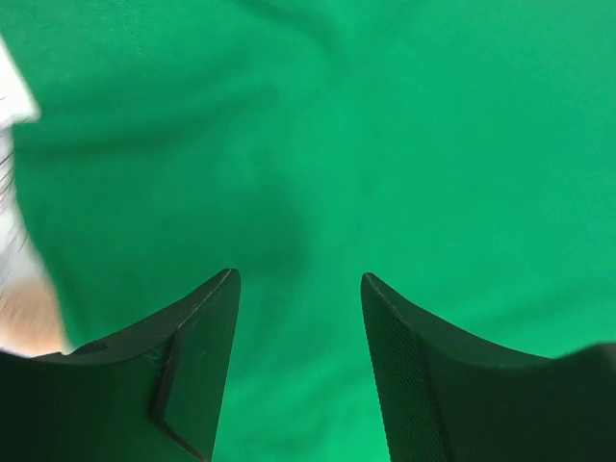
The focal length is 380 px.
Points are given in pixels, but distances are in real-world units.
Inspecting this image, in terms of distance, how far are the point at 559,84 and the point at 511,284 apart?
0.350 feet

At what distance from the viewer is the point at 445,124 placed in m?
0.176

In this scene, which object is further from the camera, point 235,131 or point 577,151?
point 577,151

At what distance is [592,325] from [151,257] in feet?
0.881

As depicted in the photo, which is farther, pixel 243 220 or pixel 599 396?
pixel 243 220

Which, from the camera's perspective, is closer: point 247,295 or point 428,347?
point 428,347

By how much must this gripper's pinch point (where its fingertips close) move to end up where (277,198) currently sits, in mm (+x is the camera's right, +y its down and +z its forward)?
(-9, -34, 21)

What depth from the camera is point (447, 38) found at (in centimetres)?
16.4

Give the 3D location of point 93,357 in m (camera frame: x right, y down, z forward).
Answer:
(-0.035, 0.021, 0.064)

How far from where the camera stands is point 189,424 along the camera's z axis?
88 millimetres

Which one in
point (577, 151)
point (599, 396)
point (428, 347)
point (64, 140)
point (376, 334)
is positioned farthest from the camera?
point (577, 151)

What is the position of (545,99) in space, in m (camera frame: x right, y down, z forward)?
(0.120, -0.066, 0.183)

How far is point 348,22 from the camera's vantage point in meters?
0.153

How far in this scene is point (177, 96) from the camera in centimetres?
14.8

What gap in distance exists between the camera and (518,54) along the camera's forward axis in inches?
6.82

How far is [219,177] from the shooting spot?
0.162 m

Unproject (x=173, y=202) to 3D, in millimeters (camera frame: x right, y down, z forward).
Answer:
(-54, -14, 162)

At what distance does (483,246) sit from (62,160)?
0.672ft

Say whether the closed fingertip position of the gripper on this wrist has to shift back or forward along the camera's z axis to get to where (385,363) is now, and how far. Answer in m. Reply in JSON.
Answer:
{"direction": "back", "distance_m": 0.046}

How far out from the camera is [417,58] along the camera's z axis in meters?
0.164

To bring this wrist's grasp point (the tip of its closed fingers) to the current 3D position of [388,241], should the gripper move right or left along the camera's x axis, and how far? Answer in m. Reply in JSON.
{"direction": "right", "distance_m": 0.045}

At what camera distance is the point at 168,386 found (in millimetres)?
74

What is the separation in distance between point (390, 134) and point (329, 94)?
1.32 inches

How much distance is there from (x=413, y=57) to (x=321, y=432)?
206 mm

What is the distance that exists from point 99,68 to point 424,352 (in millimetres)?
150

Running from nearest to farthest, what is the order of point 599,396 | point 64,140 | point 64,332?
point 599,396 → point 64,140 → point 64,332

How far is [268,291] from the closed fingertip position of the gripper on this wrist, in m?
0.041
